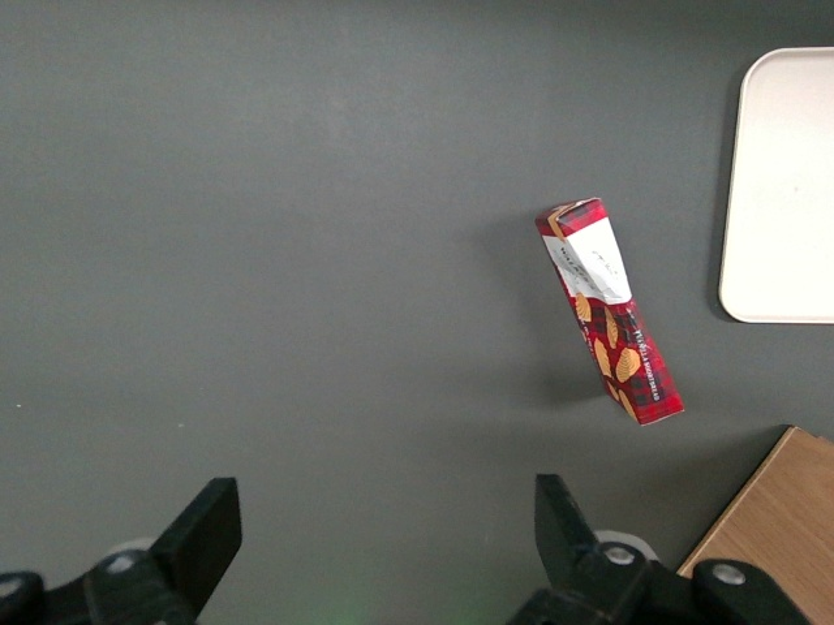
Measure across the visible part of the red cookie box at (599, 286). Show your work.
Physical size ≈ 21.5 cm
Edges: (565, 204), (656, 421)
Apparent size = sqrt((656 - 565)^2 + (421 - 204)^2) = 235 px
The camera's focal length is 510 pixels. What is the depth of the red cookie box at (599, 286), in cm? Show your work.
Distance from the camera = focal length * physical size / apparent size = 510 * 21.5 / 235 = 46.7 cm
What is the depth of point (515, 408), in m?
0.572
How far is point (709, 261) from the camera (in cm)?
52.8
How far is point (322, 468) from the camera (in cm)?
60.1
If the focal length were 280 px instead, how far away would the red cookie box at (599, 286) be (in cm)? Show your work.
Distance from the camera = focal length * physical size / apparent size = 280 * 21.5 / 235 = 25.6 cm
